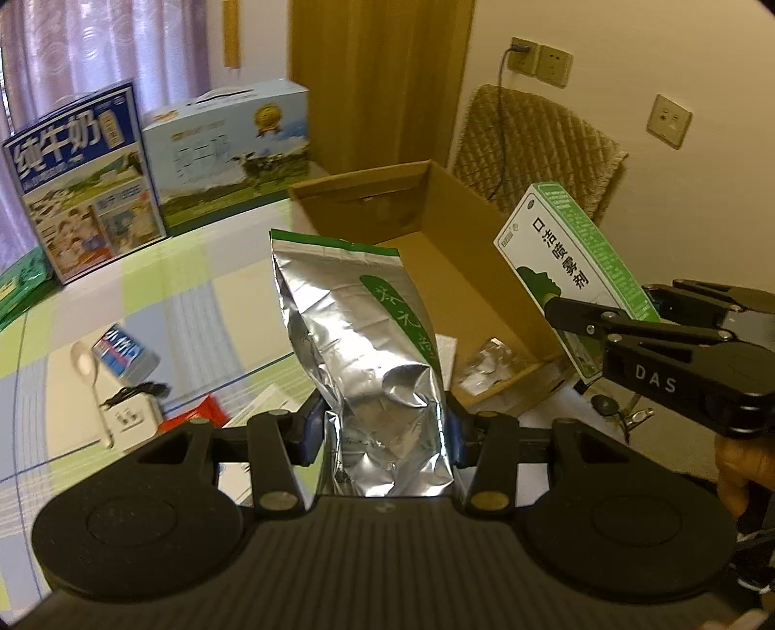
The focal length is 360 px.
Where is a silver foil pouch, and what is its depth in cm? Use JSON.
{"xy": [368, 359], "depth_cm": 13.0}
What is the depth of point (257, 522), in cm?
5.4
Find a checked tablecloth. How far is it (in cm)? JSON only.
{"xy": [146, 301], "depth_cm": 43.7}
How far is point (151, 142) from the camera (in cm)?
40.7
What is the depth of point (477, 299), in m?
0.490
